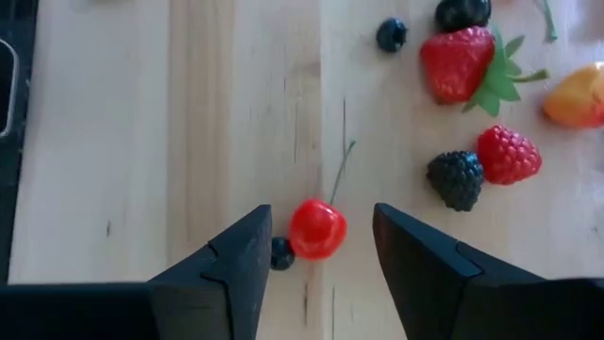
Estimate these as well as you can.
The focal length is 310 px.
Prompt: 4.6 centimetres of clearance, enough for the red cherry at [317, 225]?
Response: Yes

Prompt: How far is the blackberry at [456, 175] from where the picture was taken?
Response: Approximately 13.0 centimetres.

